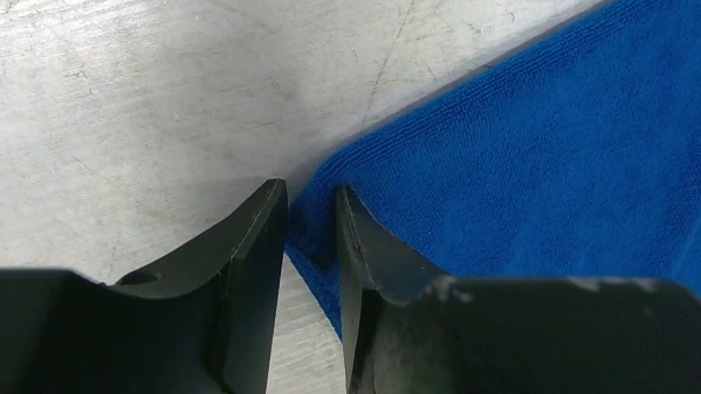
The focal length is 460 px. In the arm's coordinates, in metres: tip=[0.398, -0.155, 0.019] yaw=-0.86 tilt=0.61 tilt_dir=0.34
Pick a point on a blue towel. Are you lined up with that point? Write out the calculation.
Blue towel: pixel (554, 165)
Where the gripper would land if lowered straight down: (308, 192)
Error right in the image ≈ 0.092 m
Error up in the image ≈ 0.001 m
Image right, in the arm's axes = (cos(yaw), sin(yaw)) = (cos(-0.86), sin(-0.86)) = (0.652, -0.758)
Image up, in the arm's axes = (-sin(yaw), cos(yaw)) = (0.758, 0.652)
Move = error right · image right + error up · image up = 0.092 · (0.652, -0.758) + 0.001 · (0.758, 0.652) = (0.061, -0.069) m
New position = tip + move = (0.398, -0.155) + (0.061, -0.069) = (0.459, -0.224) m
Length of the move = √(0.061² + (-0.069)²) = 0.092 m
Lined up (within 0.02 m)? 0.092 ≥ 0.02, so no
